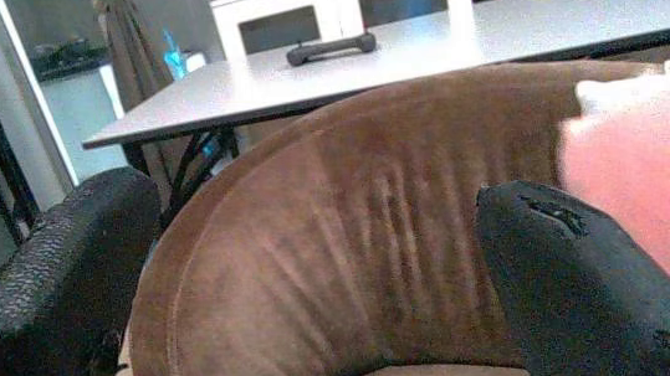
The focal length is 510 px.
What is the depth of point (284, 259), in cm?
66.4
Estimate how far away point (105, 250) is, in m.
0.07
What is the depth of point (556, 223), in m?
0.08
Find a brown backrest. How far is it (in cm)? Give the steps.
Pixel: (320, 266)
Opposite edges: (350, 100), (435, 362)
Size in the image = √((435 − 350)² + (362 − 100)²) = 275 px
Physical size ≈ 38.7 cm
Distance = focal length × physical size / size in the image = 510 × 38.7 / 275 = 71.8 cm
